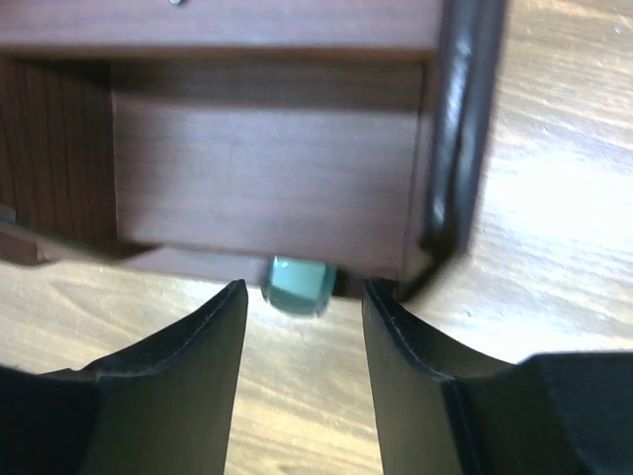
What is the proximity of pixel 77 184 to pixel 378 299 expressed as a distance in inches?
3.70

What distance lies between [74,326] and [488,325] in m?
0.243

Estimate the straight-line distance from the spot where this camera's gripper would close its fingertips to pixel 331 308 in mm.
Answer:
63

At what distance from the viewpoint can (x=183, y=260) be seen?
0.552 feet

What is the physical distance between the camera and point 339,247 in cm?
11.4

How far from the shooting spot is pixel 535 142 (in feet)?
0.587

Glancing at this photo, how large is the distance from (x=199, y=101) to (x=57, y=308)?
20.3 cm

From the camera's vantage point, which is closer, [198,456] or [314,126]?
[198,456]

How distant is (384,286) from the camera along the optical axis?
0.133 metres

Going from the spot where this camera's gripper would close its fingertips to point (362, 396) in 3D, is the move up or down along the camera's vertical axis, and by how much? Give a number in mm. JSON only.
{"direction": "down", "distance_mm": 66}

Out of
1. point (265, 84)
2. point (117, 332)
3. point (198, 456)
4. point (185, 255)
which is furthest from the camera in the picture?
point (117, 332)

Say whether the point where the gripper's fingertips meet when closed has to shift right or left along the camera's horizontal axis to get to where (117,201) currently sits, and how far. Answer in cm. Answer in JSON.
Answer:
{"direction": "left", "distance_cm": 5.8}

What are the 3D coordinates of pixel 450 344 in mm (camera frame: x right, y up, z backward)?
(29, -23, -86)

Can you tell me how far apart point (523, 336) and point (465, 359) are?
5.50 inches

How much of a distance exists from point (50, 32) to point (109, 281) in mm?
181

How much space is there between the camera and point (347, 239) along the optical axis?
4.46 inches

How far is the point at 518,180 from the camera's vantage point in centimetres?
18.2

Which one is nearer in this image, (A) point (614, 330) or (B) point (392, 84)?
(B) point (392, 84)

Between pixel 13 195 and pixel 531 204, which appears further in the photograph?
pixel 531 204

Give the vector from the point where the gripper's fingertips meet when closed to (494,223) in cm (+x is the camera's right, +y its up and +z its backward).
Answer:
(9.1, 2.8, -3.8)

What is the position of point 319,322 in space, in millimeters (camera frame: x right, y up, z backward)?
(0, -45, -210)

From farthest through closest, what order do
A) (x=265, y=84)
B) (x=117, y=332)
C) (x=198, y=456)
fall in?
(x=117, y=332)
(x=265, y=84)
(x=198, y=456)

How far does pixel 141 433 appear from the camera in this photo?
0.060 metres

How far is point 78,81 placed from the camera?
4.08 inches

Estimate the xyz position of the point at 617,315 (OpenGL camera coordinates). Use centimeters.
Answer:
(14.2, -3.6, -18.2)

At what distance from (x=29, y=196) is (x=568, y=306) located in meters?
0.217

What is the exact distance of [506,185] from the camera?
18.4 cm
